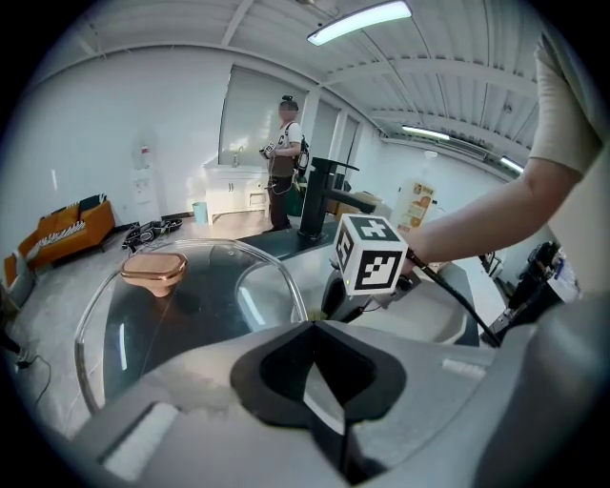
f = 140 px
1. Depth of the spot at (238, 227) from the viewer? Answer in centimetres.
~189.7 centimetres
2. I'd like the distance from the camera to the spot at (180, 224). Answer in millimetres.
~1584 millimetres
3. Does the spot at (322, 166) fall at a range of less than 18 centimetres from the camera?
no
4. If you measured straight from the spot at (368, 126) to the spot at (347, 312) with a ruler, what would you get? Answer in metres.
~4.762 metres
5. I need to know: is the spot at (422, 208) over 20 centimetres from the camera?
yes
